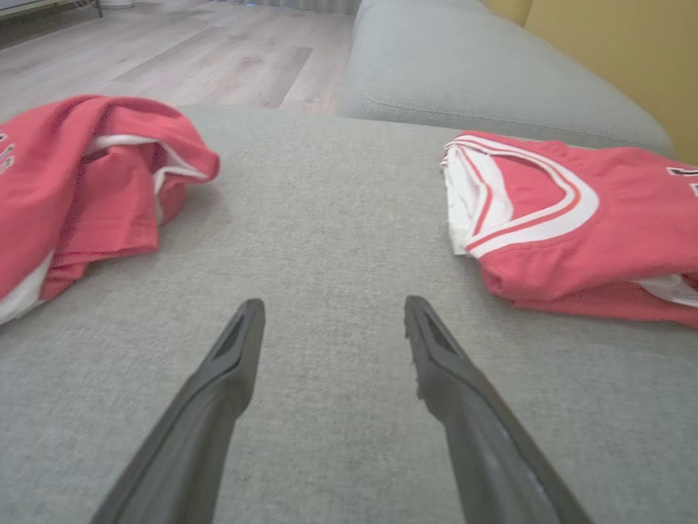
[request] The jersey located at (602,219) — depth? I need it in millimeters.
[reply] About 198 mm.
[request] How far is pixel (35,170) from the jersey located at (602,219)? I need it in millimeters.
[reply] About 293 mm.
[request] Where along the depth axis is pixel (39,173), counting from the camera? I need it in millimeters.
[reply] About 164 mm.
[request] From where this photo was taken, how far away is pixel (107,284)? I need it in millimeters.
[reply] About 181 mm.
